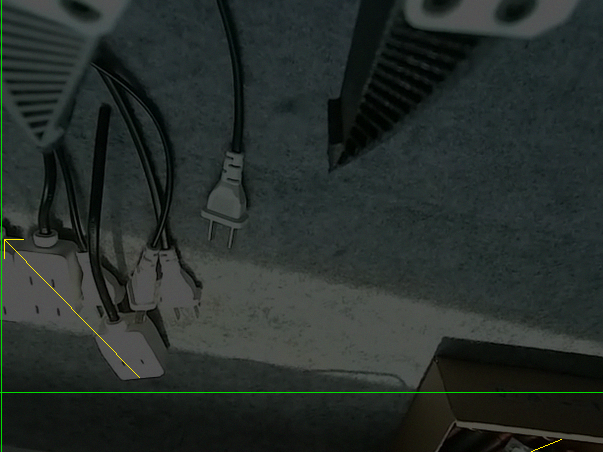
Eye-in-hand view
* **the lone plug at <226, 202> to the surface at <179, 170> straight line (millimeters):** 30
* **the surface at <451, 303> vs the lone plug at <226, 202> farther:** surface at <451, 303>
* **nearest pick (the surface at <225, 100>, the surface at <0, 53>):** surface at <0, 53>
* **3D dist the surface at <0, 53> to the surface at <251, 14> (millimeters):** 128
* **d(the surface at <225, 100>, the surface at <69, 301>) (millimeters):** 147
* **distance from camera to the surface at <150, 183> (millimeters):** 229
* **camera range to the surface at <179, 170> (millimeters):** 229
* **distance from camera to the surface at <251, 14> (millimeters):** 190
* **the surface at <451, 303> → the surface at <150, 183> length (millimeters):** 191
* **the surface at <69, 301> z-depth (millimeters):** 254
